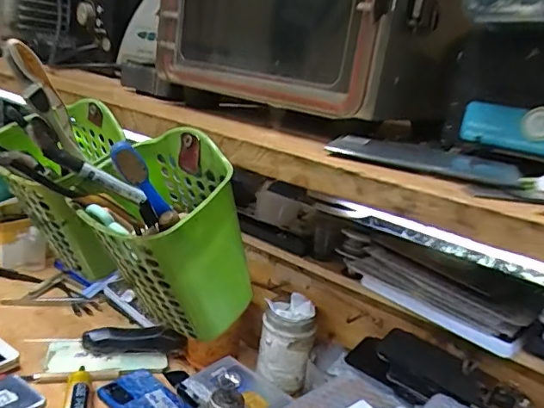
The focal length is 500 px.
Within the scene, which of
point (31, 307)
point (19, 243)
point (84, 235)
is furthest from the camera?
point (19, 243)

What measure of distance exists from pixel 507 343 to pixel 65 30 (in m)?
0.686

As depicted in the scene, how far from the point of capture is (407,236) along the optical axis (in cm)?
31.9

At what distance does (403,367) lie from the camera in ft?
1.845

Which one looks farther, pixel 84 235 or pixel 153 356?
pixel 153 356

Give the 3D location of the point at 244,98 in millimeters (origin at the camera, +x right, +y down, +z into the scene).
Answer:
(-22, -84, 394)

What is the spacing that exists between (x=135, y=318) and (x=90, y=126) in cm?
46.1

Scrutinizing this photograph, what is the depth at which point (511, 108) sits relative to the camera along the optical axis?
31.3 centimetres

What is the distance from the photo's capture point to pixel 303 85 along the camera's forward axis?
1.139 ft

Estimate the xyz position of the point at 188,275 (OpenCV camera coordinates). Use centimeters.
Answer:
(-5.0, 4.3, 29.9)

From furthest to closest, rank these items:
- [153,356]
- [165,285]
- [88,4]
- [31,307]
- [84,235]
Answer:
1. [31,307]
2. [153,356]
3. [88,4]
4. [84,235]
5. [165,285]

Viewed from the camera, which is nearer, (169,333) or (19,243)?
(169,333)

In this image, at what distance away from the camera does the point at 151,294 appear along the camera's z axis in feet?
1.110

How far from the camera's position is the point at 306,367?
66.5cm

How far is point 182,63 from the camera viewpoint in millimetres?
426

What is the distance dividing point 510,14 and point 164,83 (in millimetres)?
278

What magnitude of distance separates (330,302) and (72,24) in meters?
0.521

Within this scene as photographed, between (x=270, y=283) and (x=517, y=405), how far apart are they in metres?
0.332

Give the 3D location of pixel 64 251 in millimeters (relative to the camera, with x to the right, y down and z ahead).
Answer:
(-168, 39, 404)

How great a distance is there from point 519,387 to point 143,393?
1.475ft

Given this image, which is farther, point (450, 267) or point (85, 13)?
point (85, 13)

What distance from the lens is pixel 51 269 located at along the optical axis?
934mm

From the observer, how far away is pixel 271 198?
27.27 inches
